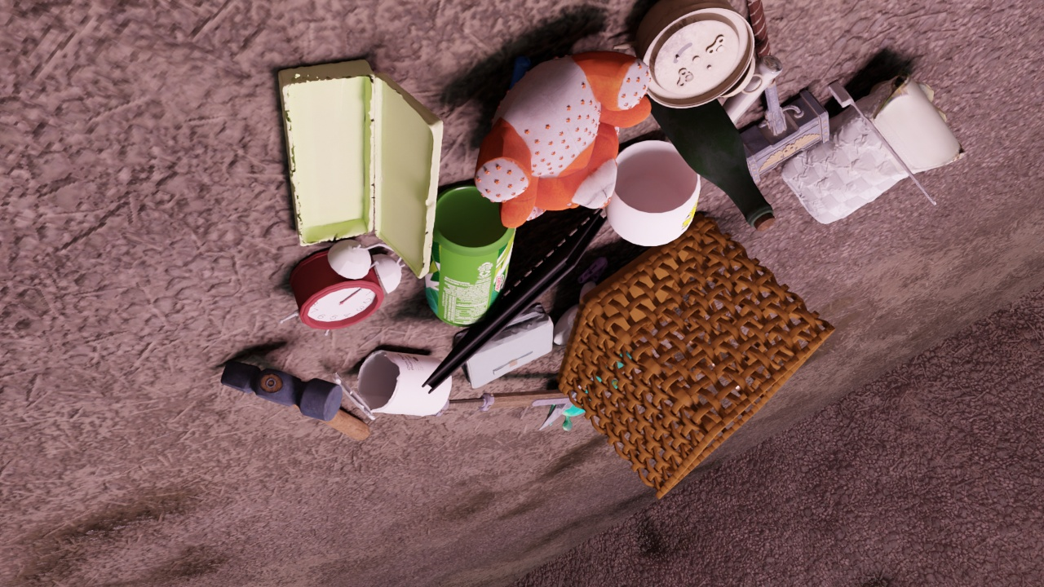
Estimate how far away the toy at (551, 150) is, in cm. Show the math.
Opposite edges: (562, 56), (562, 210)
Real size ≈ 13.2 cm
Size in the image = 210 − 56 = 154 px
Focal length ≈ 750 px
Distance = focal length × real size / size in the image = 750 × 13.2 / 154 = 64.3 cm
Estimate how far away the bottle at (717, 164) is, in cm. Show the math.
Opposite edges: (651, 101), (768, 225)
Real size ≈ 15.1 cm
Size in the image = √((768 − 651)² + (225 − 101)²) = 170 px
Distance = focal length × real size / size in the image = 750 × 15.1 / 170 = 66.6 cm
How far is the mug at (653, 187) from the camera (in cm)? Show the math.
Opposite edges: (653, 140), (653, 246)
Real size ≈ 11.0 cm
Size in the image = 246 − 140 = 106 px
Distance = focal length × real size / size in the image = 750 × 11.0 / 106 = 77.8 cm
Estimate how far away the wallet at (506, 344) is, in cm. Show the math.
Opposite edges: (465, 376), (552, 322)
Real size ≈ 13.6 cm
Size in the image = √((552 − 465)² + (376 − 322)²) = 102 px
Distance = focal length × real size / size in the image = 750 × 13.6 / 102 = 100.0 cm
